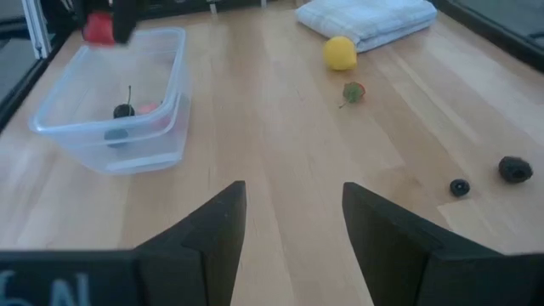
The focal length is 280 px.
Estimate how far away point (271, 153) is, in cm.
28.5
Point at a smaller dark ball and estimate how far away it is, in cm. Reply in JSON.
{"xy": [460, 186], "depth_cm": 24.0}
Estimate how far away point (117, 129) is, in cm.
22.2
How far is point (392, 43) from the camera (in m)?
0.421
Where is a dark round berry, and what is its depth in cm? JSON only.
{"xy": [116, 134], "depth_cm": 22.6}
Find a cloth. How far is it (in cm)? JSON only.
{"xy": [372, 21], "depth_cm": 39.7}
